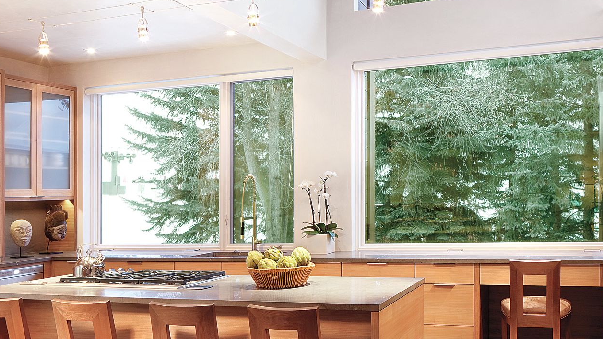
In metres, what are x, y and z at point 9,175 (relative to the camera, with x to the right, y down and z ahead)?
(-2.40, 0.05, 5.90)

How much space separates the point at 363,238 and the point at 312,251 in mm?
479

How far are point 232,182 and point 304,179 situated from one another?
0.75 metres

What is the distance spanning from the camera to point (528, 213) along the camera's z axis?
5556mm

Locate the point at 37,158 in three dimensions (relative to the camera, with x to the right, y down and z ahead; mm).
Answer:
(-2287, -91, 6236)

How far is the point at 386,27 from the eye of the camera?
5801 mm

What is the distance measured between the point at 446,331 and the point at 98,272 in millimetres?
2438

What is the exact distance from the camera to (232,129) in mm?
6464

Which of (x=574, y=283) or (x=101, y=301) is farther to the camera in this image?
(x=574, y=283)

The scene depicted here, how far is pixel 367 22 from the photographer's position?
586 centimetres

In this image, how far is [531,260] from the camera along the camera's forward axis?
4627 mm

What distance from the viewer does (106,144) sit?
6.89m

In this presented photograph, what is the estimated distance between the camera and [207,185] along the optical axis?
6.53m

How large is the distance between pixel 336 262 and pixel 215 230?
1567 millimetres

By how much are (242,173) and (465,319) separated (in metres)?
2.37

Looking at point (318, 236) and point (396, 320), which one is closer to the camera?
point (396, 320)

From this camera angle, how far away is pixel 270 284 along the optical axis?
3423 mm

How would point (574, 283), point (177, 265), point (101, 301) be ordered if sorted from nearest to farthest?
point (101, 301)
point (574, 283)
point (177, 265)

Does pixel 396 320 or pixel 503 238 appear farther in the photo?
pixel 503 238

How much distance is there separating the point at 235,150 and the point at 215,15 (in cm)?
226

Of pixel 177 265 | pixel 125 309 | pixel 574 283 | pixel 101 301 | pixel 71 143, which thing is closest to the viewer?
pixel 101 301

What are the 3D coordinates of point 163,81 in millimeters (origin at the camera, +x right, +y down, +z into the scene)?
(-1259, -802, 6601)

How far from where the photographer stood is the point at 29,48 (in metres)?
6.04
